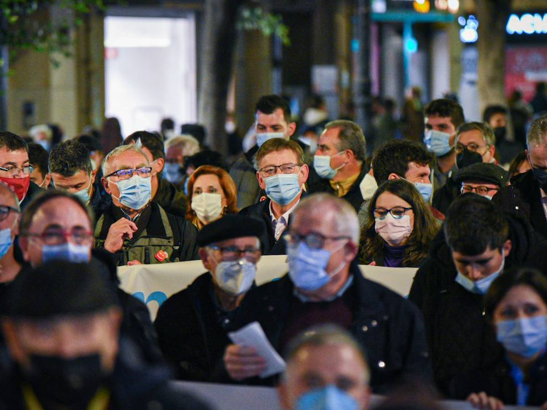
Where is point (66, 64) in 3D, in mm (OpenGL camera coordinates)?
(-3827, 2606, -44142)

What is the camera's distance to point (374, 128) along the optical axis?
37739 millimetres

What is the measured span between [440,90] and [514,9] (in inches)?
114

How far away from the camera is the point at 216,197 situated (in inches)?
644

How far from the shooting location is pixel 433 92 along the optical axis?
61.5m

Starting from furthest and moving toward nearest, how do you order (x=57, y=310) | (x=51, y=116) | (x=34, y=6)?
(x=51, y=116)
(x=34, y=6)
(x=57, y=310)

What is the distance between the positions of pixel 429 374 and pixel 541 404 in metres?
0.57

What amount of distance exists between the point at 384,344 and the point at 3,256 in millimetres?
2354

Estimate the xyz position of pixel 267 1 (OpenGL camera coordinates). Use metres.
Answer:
(-0.13, 4.36, -51.34)

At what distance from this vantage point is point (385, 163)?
15.8 metres

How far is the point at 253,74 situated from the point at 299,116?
74.2 inches

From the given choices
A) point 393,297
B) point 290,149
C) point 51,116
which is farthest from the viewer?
point 51,116

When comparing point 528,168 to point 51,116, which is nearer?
point 528,168

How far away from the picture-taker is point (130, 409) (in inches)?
254

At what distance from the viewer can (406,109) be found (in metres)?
39.5

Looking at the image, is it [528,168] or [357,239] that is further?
[528,168]

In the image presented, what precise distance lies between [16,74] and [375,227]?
29476 mm

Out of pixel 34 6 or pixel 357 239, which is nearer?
pixel 357 239

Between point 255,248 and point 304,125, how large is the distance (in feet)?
94.1

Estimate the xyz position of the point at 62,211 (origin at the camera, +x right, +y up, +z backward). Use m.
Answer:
(-0.88, -0.03, -9.95)

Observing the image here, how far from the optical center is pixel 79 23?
95.2 feet

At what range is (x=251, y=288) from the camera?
34.1ft

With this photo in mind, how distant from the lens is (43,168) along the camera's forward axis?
17.6 m
